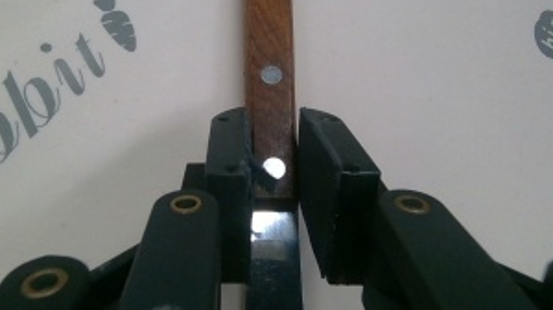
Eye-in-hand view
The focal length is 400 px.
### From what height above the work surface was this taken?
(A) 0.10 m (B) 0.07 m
(A) 0.10 m

